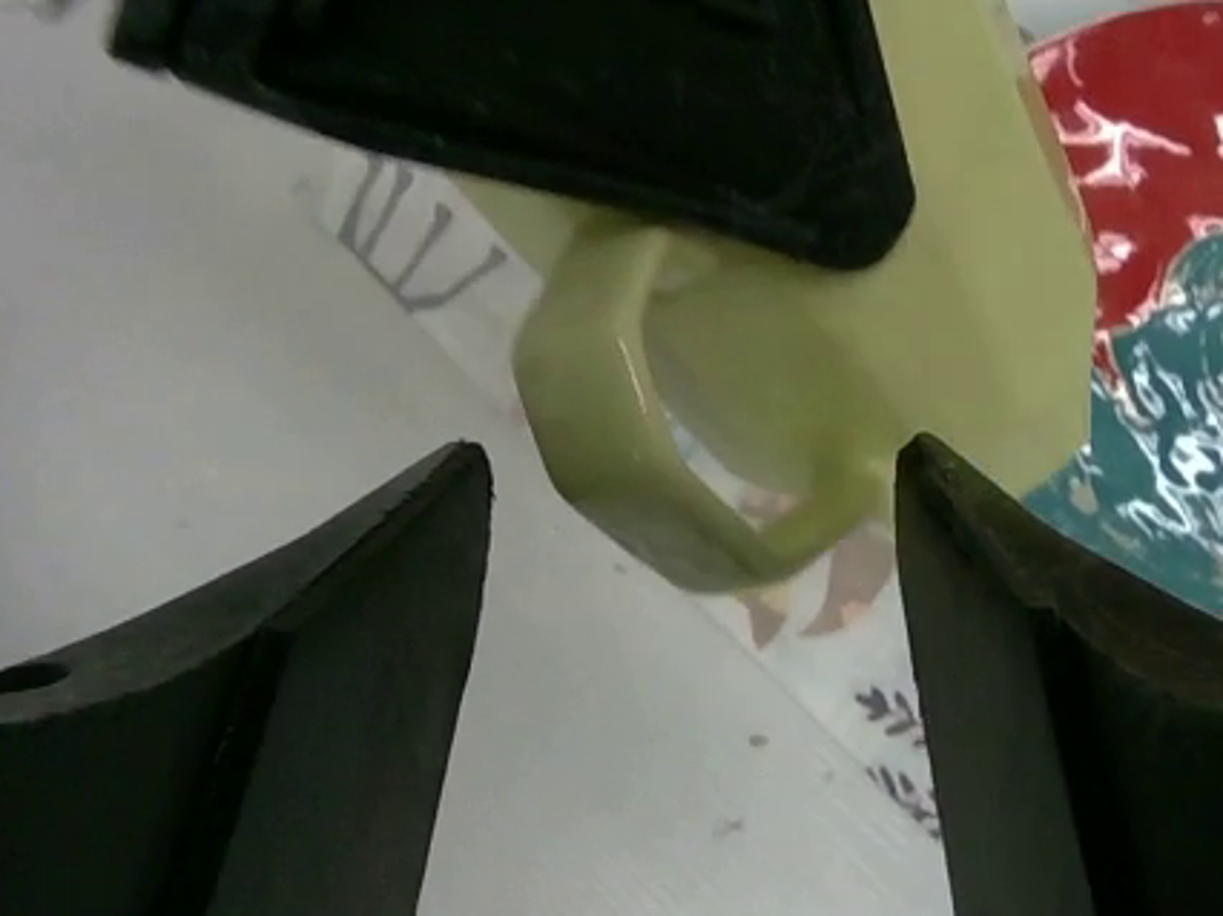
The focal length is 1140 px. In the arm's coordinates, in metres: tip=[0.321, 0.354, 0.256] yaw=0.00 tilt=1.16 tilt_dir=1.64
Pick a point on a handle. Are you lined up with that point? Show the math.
Handle: pixel (658, 460)
Spot straight below the gripper: (688, 465)
Offset right in the image: about 0.003 m
Offset up in the image: about -0.005 m
Image right, in the arm's axes = (cos(yaw), sin(yaw)) = (cos(0.00), sin(0.00)) = (1.000, 0.000)
Image up, in the arm's axes = (-sin(yaw), cos(yaw)) = (0.000, 1.000)
Move = offset right * image right + offset up * image up = 0.003 * (1.000, 0.000) + (-0.005) * (0.000, 1.000) = (0.003, -0.005) m
Goal = tip + move = (0.321, 0.354) + (0.003, -0.005) = (0.324, 0.349) m
Distance to move = sqrt(0.003^2 + (-0.005)^2) = 0.006 m
Lined up (within 0.02 m)? 0.006 < 0.02, so yes
